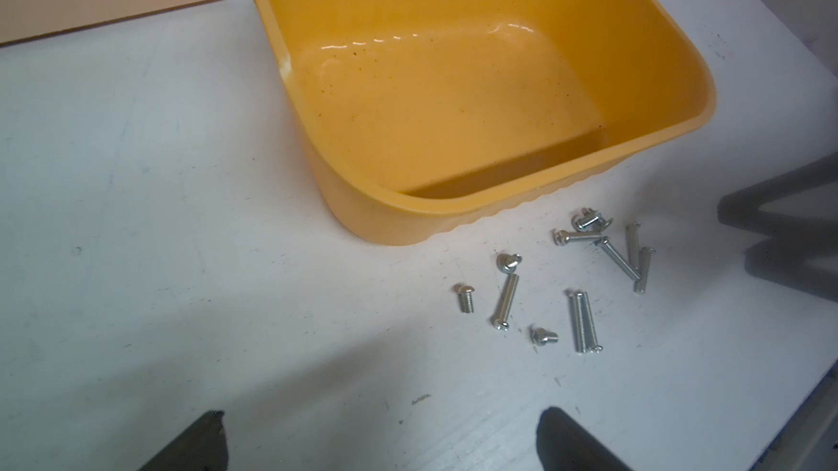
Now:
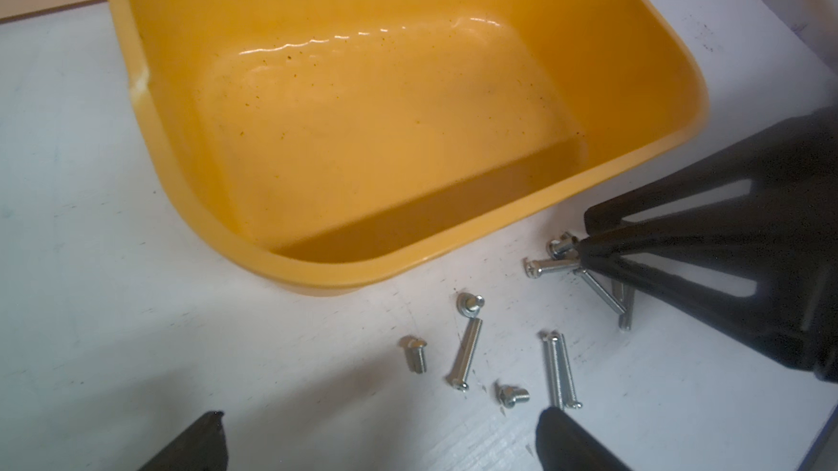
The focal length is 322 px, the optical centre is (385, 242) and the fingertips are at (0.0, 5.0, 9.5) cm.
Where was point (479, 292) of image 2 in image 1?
[516, 252]
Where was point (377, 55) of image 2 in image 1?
[427, 54]
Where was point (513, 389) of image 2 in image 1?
[545, 331]
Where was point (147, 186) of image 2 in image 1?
[248, 154]
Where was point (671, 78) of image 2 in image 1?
[683, 77]
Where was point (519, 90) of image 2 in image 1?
[548, 88]
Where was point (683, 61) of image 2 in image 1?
[694, 62]
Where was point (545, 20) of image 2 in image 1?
[573, 26]
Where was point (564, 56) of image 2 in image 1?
[588, 58]
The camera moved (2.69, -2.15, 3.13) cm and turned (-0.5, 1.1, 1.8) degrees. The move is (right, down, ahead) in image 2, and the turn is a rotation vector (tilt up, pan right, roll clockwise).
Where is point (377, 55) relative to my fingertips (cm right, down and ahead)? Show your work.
Match in image 1: (427, 54)
Lens distortion: small
Without the rotation = (427, 54) rotated by (0.5, -1.1, -1.8) degrees = (415, 49)
Disparity in x = 415 - 377 = 38 px
Pixels from centre = 415 - 385 = 30 px
Depth = (focal length * move right - pixels from centre * move ahead) / disparity = (322 * 2.69 - 30 * 3.13) / 38 = (866.18 - 93.9) / 38 = 772.28 / 38 = 20.3 cm
Right of the camera ~ -0.5 cm
Down from the camera ~ -11.0 cm
From the fingertips = (right, down, depth) - fingertips = (-0.5, -11.0, 20.3) - (0.0, 5.0, 9.5) = (-0.5, -16.0, 10.8) cm
Is that point where the fingertips would close? no
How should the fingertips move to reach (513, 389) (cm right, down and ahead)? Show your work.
Match in image 1: (545, 331)
Lens distortion: small
Without the rotation = (545, 331) rotated by (0.5, -1.1, -1.8) degrees = (540, 322)
Disparity in y = 322 - 389 = -67 px
Pixels from centre = 322 - 242 = 80 px
Depth = (focal length * move down - pixels from centre * move ahead) / disparity = (322 * (-2.15) - 80 * 3.13) / (-67) = (-692.3 - 250.4) / (-67) = -942.7 / (-67) = 14.1 cm
Right of the camera ~ 5.6 cm
Down from the camera ~ 6.1 cm
From the fingertips = (right, down, depth) - fingertips = (5.6, 6.1, 14.1) - (0.0, 5.0, 9.5) = (5.6, 1.1, 4.6) cm
Is that point where the fingertips would close? no
